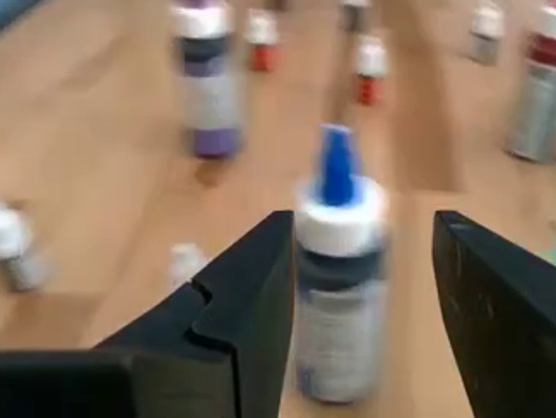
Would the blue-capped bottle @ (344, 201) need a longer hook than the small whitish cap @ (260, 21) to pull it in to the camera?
no

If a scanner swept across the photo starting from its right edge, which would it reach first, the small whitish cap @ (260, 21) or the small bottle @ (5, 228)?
the small whitish cap

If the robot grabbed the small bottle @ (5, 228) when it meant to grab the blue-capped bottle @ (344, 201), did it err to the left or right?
left

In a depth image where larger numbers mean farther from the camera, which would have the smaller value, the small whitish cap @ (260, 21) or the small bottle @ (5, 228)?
the small bottle

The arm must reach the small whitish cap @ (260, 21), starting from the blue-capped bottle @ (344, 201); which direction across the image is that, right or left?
left

